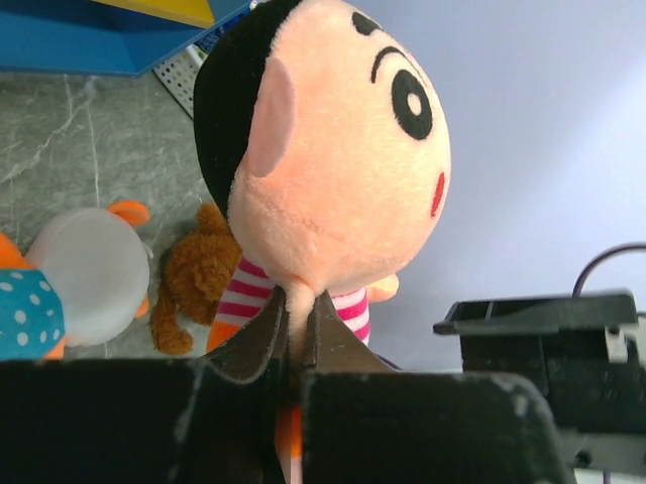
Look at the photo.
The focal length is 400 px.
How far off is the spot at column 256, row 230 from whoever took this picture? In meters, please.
0.122 m
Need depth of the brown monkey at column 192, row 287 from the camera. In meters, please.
0.427 m
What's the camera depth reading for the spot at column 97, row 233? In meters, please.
0.320 m
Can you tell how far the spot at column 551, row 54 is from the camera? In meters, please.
0.618 m
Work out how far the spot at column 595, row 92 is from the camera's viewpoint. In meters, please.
0.610 m
